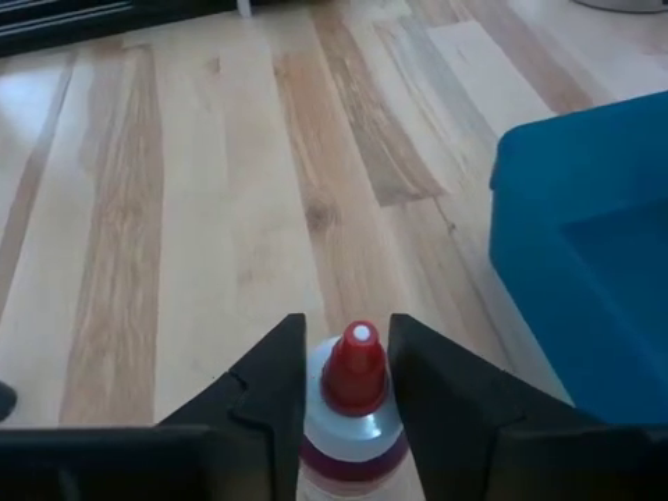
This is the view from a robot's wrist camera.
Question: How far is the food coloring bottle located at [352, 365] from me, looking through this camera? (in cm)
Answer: 9 cm

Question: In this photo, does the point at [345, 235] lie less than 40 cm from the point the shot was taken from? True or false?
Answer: true

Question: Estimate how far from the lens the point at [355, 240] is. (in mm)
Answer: 255 mm

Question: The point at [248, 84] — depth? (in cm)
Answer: 36 cm

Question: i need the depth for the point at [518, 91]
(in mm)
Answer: 324 mm

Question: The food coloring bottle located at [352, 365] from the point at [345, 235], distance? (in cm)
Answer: 17 cm

